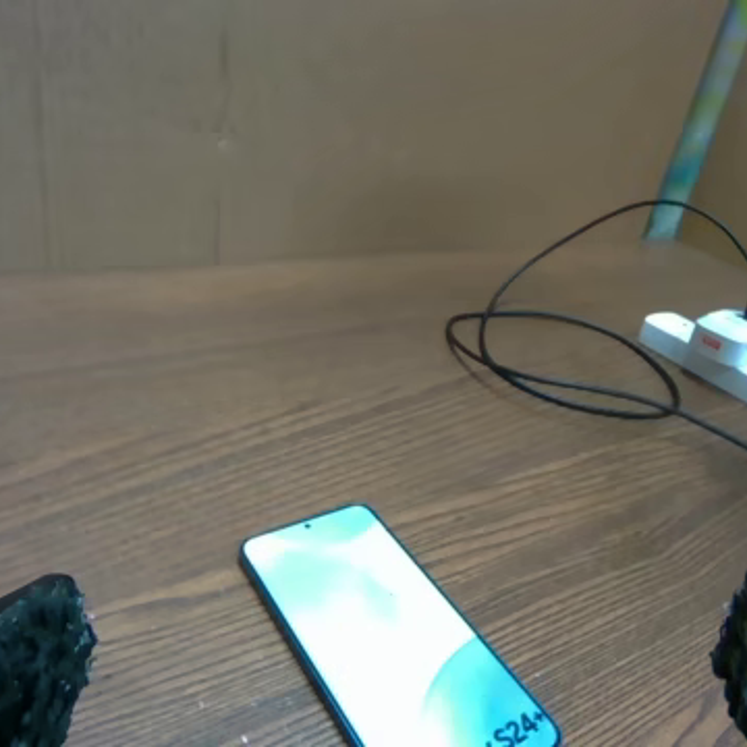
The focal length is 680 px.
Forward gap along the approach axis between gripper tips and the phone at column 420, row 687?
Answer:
12.2 cm.
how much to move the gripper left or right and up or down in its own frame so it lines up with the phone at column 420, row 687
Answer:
Right 0.1 cm / down 16.6 cm.
